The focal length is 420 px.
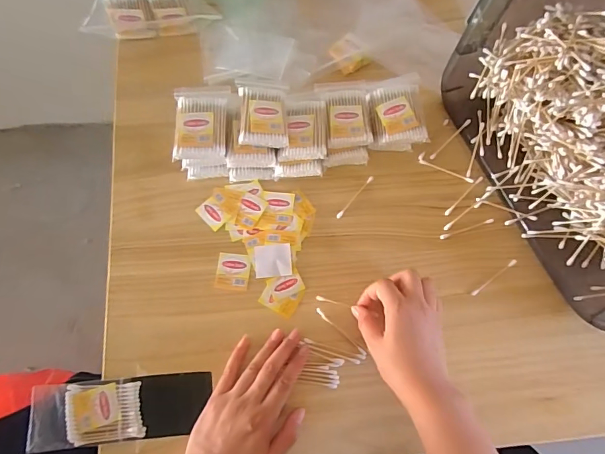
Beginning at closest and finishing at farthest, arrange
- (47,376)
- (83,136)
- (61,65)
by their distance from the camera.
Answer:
(47,376), (83,136), (61,65)

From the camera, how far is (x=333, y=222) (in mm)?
520

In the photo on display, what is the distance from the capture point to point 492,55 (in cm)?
51.2

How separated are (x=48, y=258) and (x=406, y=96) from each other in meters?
0.968

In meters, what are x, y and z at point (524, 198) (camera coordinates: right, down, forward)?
(0.271, -0.034, 0.519)

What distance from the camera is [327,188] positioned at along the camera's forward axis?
535mm

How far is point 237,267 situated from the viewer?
0.504m

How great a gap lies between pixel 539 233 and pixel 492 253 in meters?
0.057

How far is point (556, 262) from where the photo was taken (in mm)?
500

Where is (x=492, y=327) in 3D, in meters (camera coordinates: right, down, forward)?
(0.220, 0.117, 0.493)

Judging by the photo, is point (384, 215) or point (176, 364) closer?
point (176, 364)

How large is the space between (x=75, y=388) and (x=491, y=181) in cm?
54.2

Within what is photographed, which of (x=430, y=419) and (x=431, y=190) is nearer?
(x=430, y=419)

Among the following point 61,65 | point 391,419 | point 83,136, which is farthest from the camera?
point 61,65

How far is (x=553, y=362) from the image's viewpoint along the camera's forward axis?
488 mm

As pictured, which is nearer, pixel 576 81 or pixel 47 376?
pixel 576 81

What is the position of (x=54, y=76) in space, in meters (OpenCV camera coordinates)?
(-0.744, -0.452, 1.257)

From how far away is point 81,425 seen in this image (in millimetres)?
439

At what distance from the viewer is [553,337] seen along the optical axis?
1.611 feet

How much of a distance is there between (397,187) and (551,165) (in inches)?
7.26

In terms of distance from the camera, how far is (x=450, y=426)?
14.29 inches

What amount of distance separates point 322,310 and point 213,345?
130 millimetres

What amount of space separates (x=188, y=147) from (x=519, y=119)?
39.3cm
